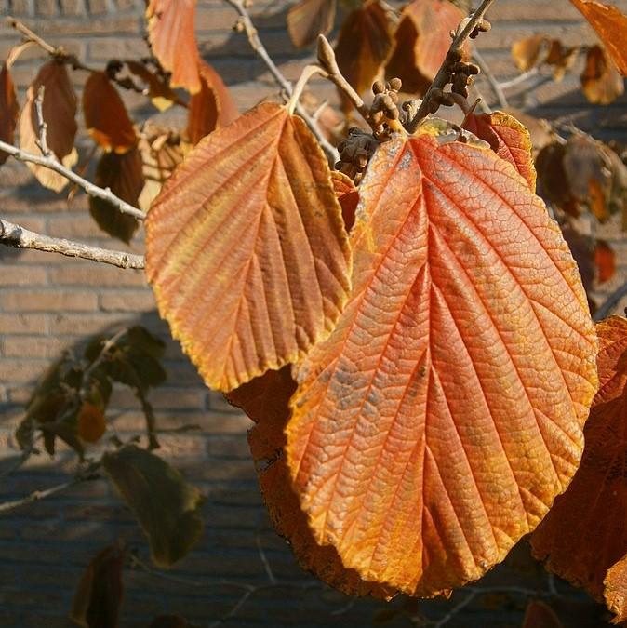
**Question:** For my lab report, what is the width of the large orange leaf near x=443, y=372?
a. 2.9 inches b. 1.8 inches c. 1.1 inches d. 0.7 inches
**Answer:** a. 2.9 inches

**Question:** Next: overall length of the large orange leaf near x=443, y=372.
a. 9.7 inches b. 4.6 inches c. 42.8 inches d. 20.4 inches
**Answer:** b. 4.6 inches

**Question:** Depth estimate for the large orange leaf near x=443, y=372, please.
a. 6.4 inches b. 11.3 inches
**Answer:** b. 11.3 inches

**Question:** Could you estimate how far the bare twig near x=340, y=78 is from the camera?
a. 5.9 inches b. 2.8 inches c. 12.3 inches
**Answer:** c. 12.3 inches

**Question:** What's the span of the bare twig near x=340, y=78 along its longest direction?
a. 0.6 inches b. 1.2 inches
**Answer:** b. 1.2 inches

